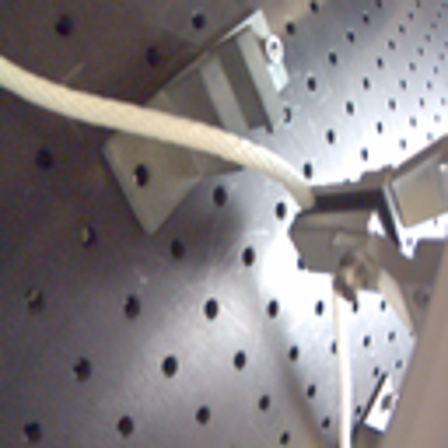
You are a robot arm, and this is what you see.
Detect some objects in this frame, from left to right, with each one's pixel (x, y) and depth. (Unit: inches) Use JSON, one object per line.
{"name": "white rope", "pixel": [138, 120], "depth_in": 3.8}
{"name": "metal angle bracket", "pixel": [236, 85], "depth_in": 4.9}
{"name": "metal angle bracket", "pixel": [383, 404], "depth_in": 8.9}

